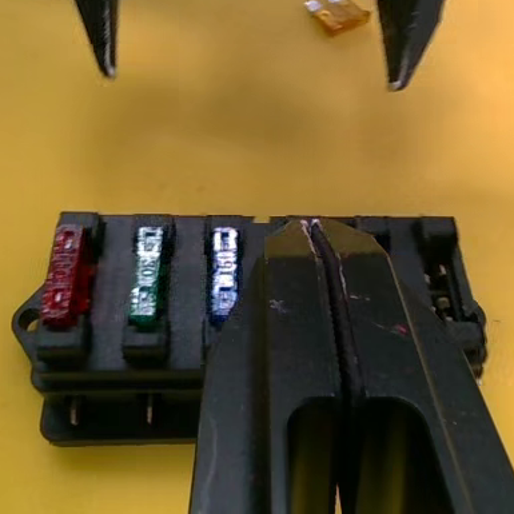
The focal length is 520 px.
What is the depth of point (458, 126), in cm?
15.0
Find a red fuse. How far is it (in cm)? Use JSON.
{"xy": [67, 281], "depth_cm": 10.0}
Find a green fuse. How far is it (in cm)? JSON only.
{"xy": [147, 301], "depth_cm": 9.9}
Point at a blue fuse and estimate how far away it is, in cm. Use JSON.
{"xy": [224, 236], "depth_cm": 10.5}
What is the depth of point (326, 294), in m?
0.070
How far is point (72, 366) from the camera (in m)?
0.096
